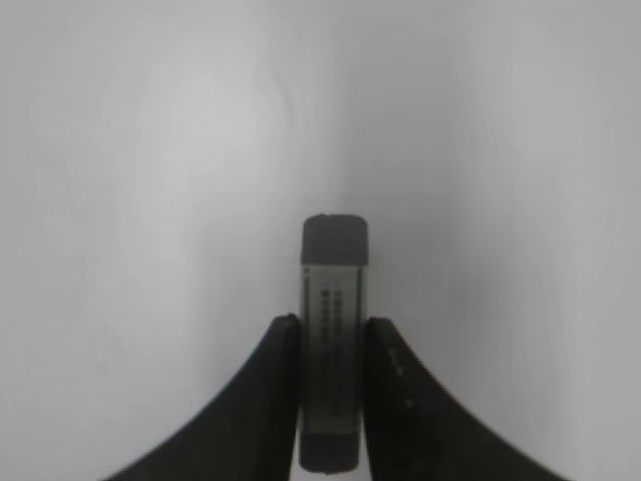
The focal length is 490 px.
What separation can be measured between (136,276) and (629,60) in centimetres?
20.7

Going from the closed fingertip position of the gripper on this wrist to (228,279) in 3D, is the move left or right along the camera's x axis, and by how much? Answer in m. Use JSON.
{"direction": "left", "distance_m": 0.039}

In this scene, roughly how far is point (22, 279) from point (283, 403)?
0.147 meters

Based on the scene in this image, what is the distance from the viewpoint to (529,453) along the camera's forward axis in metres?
0.216

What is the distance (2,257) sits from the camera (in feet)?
0.625

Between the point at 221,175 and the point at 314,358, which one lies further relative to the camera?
the point at 221,175

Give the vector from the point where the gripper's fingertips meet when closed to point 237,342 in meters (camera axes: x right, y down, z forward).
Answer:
(-0.036, 0.017, 0.081)

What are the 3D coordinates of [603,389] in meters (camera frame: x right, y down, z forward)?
(0.121, 0.071, 0.213)

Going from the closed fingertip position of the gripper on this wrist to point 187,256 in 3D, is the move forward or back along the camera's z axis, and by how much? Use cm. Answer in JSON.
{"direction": "forward", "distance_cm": 7.4}

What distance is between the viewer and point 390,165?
0.192 metres

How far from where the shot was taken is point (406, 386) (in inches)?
3.39

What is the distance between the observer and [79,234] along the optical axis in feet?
0.625

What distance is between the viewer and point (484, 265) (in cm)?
20.1

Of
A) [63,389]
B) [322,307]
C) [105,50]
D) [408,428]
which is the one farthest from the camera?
[63,389]

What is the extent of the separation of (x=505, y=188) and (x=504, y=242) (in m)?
0.022

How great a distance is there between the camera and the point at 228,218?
0.193 meters

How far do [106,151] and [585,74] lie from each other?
18.4cm

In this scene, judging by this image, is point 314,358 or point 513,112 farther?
point 513,112

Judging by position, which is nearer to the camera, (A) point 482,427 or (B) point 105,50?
(A) point 482,427

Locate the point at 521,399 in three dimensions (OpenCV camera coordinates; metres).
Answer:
(0.085, 0.075, 0.212)

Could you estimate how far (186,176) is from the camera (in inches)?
7.44

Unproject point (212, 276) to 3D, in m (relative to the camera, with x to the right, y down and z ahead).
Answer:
(-0.043, 0.021, 0.196)

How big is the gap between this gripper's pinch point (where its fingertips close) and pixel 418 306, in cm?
9.1

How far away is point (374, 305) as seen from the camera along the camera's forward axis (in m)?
0.201

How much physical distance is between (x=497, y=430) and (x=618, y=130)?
0.133 m

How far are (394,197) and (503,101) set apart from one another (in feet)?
0.181

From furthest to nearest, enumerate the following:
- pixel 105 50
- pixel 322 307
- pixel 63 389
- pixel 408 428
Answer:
pixel 63 389
pixel 105 50
pixel 322 307
pixel 408 428
